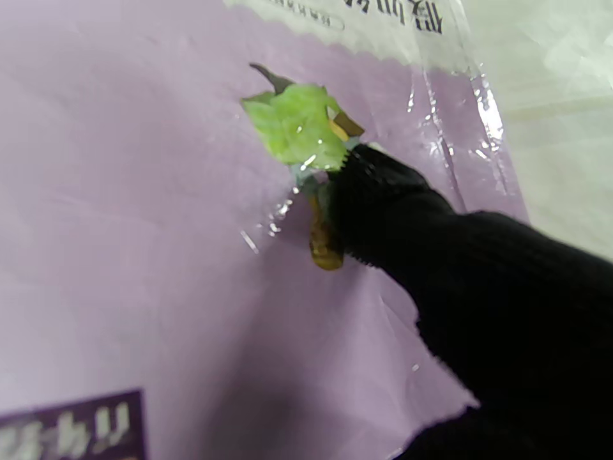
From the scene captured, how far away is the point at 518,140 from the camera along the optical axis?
1.449 ft

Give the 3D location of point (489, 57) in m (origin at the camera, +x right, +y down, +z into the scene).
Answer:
(0.262, -0.247, 0.477)

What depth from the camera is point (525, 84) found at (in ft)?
1.503

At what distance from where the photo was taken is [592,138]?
429mm

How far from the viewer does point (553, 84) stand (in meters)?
0.452

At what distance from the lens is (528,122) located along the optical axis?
1.460ft

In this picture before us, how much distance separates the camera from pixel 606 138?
427 mm

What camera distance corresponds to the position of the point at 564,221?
1.355ft

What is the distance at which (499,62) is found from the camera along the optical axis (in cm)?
47.3

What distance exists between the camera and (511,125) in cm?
44.7
